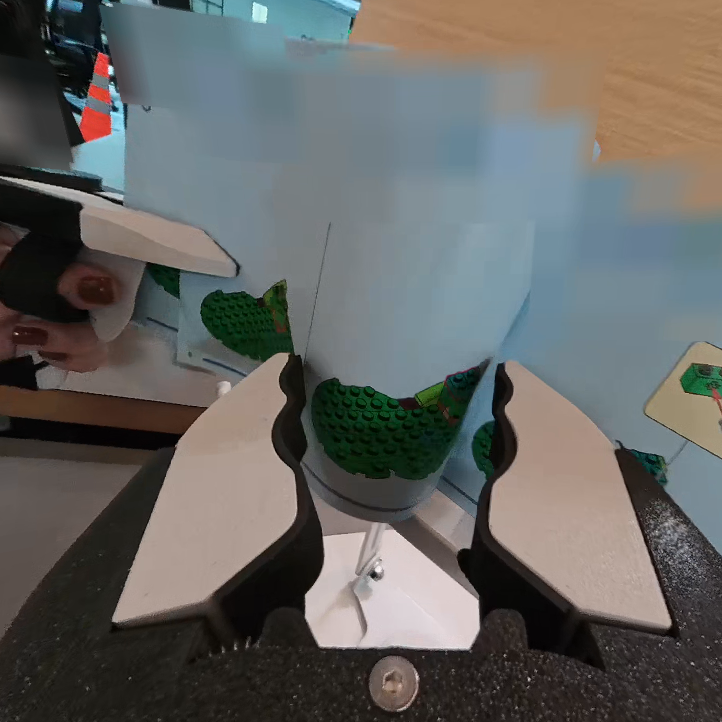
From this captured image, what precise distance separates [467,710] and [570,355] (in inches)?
4.49

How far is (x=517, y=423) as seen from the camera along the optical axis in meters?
0.093

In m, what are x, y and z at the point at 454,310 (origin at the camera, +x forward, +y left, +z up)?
(0.118, -0.027, 0.014)

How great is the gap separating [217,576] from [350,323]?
0.076 meters

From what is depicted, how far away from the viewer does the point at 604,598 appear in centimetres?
5.7

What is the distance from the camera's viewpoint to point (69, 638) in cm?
5.8

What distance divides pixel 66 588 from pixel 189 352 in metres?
0.151

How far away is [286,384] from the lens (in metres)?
0.113

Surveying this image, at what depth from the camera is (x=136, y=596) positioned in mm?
62

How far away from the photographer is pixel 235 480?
0.269ft

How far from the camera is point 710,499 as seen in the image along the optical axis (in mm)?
115

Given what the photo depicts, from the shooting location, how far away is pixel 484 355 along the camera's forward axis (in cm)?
13.1

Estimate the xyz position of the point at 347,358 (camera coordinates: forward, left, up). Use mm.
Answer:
(127, 3, 0)

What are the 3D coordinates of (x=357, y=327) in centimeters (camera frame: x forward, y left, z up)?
(12.3, 0.0, 0.9)

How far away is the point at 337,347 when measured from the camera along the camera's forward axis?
128mm

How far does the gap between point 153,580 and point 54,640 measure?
1.3 cm

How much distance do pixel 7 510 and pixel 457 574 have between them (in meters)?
0.308
